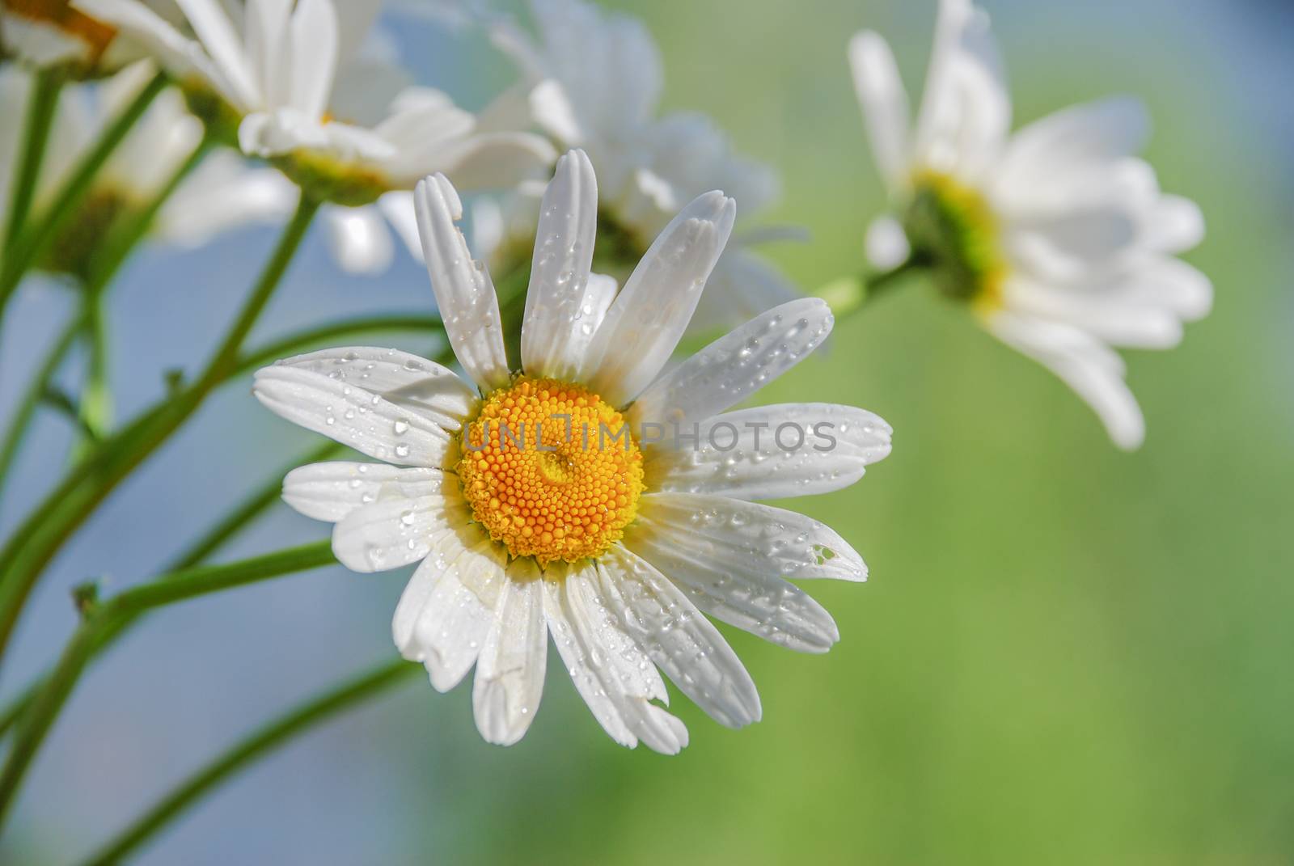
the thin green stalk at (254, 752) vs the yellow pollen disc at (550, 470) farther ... the thin green stalk
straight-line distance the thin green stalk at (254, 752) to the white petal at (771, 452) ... 6.3 centimetres
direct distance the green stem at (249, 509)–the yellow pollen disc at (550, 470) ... 3.8 centimetres
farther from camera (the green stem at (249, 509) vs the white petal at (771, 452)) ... the green stem
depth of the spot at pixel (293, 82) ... 13.7 centimetres
